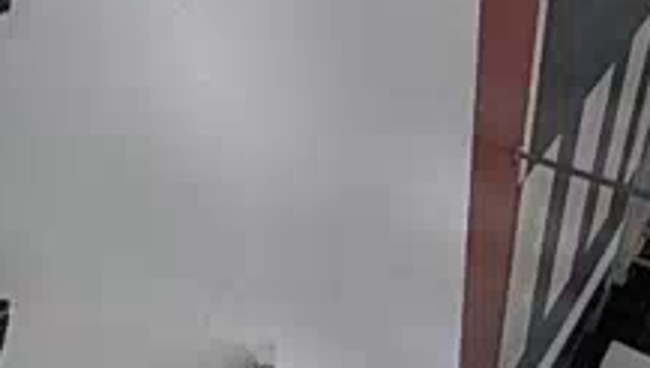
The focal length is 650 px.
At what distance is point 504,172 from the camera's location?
11.327 ft

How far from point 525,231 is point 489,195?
902 millimetres

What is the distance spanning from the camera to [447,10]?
0.46 metres

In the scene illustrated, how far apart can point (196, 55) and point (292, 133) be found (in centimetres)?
9.2

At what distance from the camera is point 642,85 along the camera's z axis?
547.5cm

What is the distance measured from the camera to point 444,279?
64.8 cm

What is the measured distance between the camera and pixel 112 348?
0.974 ft

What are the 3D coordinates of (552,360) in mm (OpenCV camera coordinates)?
(2098, 1644, 6361)

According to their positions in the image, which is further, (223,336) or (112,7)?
(223,336)

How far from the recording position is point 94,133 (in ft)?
0.80

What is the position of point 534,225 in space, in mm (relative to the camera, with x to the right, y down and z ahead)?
(1305, 260, 4257)

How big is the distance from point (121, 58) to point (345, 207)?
0.727 feet

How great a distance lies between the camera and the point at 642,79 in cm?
541.7

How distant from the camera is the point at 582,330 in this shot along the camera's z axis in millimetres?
7344

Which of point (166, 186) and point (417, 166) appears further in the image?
point (417, 166)

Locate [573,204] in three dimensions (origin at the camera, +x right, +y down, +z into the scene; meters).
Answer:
(1.773, 0.145, 4.886)

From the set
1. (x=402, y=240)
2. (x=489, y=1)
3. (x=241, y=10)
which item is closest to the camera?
(x=241, y=10)

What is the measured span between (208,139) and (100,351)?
109 mm

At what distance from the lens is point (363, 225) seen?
0.47 meters

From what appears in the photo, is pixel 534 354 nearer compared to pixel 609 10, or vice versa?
pixel 609 10

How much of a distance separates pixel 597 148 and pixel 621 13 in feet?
3.48

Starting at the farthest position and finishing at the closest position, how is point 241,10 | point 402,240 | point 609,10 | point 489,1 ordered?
point 609,10 > point 489,1 > point 402,240 > point 241,10

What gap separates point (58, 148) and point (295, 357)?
267 millimetres
